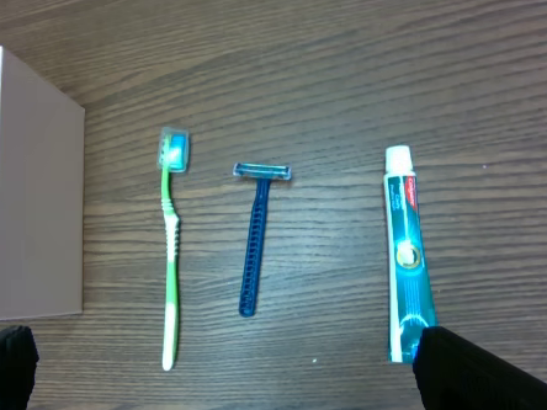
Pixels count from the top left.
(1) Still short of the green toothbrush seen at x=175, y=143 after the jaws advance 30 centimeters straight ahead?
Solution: no
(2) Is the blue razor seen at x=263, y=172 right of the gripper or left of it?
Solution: right
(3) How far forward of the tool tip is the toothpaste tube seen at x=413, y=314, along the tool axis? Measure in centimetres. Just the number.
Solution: 13.4
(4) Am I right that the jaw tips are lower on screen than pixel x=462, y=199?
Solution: yes
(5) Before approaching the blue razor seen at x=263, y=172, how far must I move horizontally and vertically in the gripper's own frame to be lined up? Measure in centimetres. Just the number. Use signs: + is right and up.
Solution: (3.1, -3.3)
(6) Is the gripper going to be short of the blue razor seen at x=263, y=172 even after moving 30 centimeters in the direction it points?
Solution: no
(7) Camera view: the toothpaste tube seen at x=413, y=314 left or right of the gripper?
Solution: right
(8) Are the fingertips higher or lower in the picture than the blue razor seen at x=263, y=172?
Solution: lower
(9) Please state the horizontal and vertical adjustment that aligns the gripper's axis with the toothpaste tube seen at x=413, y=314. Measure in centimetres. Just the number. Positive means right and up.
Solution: (12.5, -10.2)
